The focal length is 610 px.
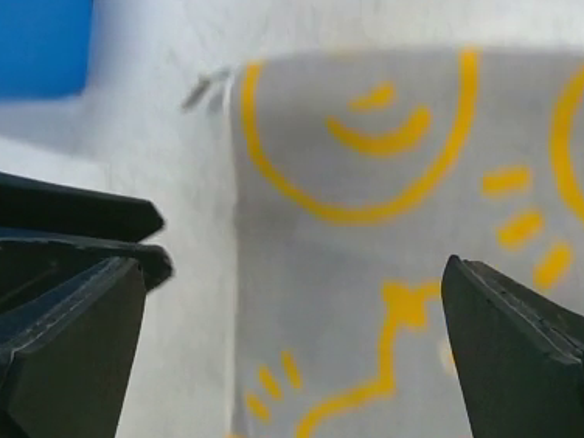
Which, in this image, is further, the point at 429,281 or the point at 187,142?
the point at 187,142

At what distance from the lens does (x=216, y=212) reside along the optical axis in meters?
0.374

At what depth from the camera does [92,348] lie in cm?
11.7

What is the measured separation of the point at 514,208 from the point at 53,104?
0.388m

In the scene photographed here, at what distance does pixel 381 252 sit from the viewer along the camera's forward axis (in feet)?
0.979

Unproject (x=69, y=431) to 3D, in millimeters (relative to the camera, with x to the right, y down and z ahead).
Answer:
(-38, 36, 106)

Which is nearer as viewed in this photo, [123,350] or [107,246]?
[123,350]

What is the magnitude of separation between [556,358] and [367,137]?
22.1 centimetres

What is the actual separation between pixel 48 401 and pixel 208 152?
288 millimetres

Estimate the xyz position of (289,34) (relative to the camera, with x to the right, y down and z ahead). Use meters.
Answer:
(-0.001, -0.101, 0.331)

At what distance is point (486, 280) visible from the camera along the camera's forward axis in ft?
0.405

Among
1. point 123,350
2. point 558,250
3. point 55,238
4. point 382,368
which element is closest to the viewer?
point 123,350

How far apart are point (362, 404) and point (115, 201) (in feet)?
0.521

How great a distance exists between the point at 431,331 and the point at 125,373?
17.4 centimetres

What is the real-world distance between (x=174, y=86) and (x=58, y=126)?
0.151 meters

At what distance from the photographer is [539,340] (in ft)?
0.308

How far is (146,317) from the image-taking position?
0.425 metres

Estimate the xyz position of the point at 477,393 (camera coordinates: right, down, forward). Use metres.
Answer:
(0.038, 0.036, 0.127)

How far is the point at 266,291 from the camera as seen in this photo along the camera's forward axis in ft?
1.145

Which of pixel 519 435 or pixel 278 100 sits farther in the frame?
pixel 278 100

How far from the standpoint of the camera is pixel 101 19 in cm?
44.8

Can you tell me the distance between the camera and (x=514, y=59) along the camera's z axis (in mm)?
251

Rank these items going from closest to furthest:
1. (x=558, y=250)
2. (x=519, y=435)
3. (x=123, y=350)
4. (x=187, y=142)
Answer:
(x=519, y=435), (x=123, y=350), (x=558, y=250), (x=187, y=142)
